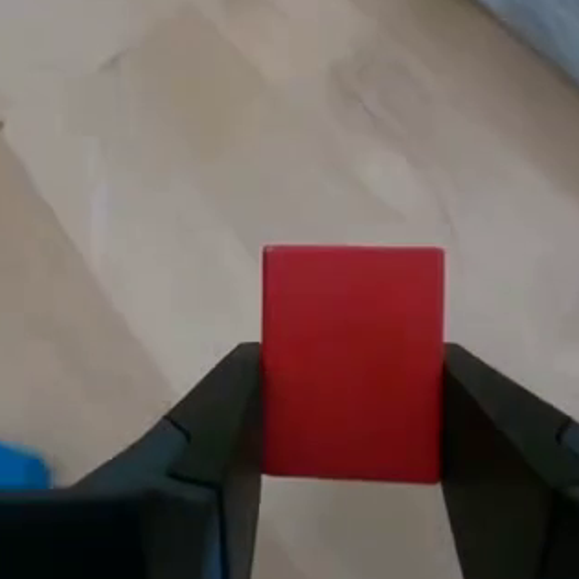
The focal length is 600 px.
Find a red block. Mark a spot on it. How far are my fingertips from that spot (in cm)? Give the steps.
Where the fingertips would meet: pixel (348, 366), depth ≈ 10.9 cm
Red block: pixel (351, 342), depth ≈ 9.6 cm
Ahead = object depth - fingertip depth = 9.6 - 10.9 = -1.3 cm
Right of the fingertips ≈ -0.1 cm
Down from the fingertips ≈ -0.6 cm
Straight-line distance = sqrt(ahead^2 + right^2 + down^2) = sqrt((-1.3)^2 + (-0.1)^2 + (-0.6)^2) = 1.4 cm
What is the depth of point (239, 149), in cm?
21.9
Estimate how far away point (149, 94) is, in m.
0.233
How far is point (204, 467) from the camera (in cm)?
6.3
